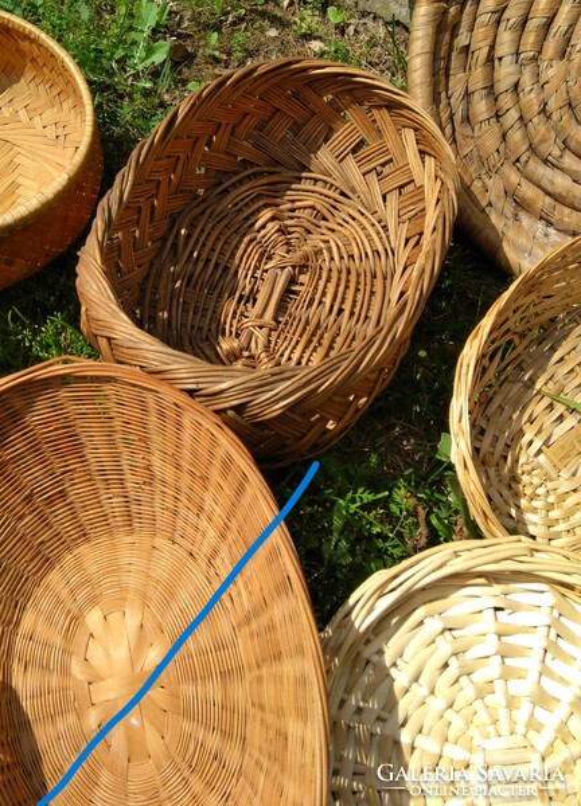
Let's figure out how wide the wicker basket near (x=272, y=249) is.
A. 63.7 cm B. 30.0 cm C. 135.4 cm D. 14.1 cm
B. 30.0 cm
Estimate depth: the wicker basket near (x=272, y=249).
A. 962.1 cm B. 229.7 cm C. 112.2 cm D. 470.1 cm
C. 112.2 cm
